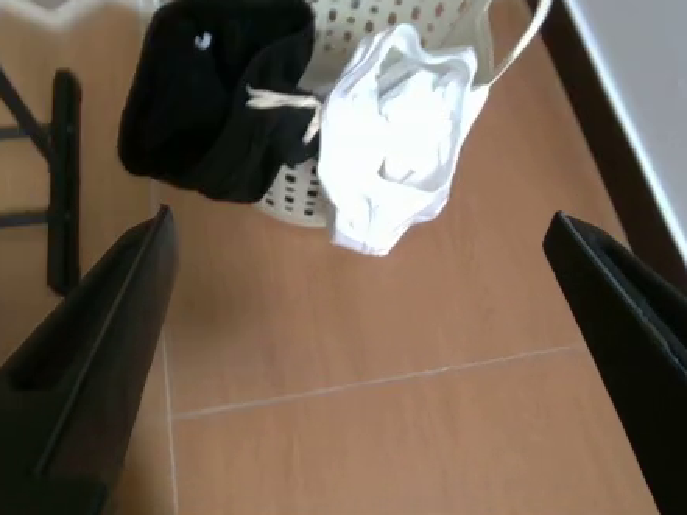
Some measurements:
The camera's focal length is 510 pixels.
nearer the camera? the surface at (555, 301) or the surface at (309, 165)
surface at (309, 165)
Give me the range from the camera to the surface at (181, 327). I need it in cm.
74.4
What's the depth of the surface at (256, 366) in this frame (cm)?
73.9
